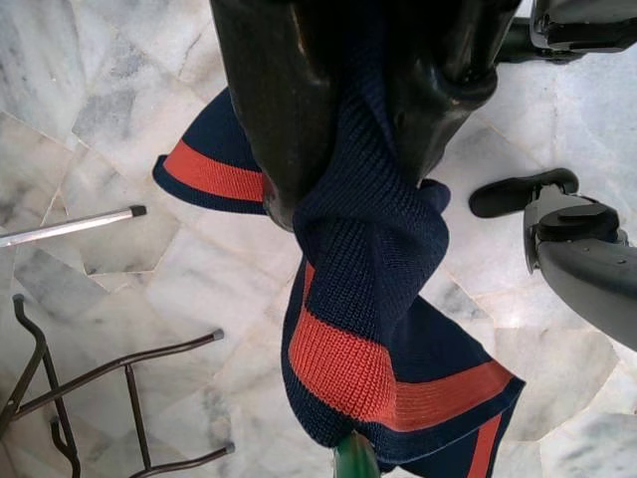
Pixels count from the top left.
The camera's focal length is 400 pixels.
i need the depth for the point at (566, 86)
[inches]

26.7 in

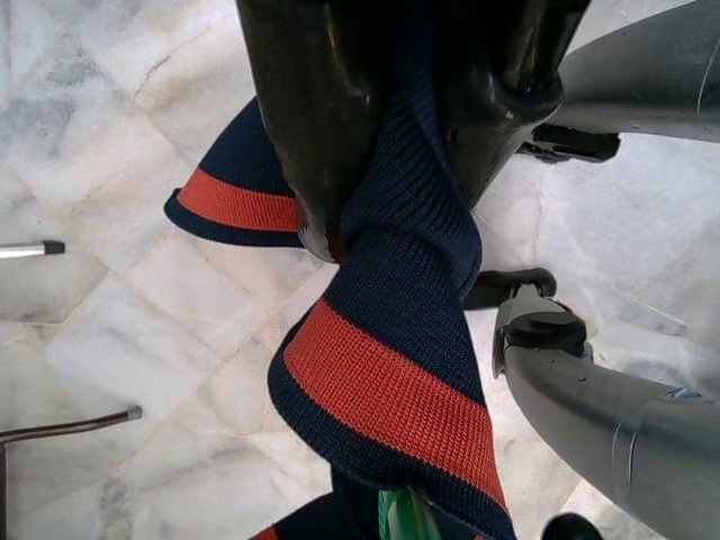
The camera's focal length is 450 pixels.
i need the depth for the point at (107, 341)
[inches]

35.1 in

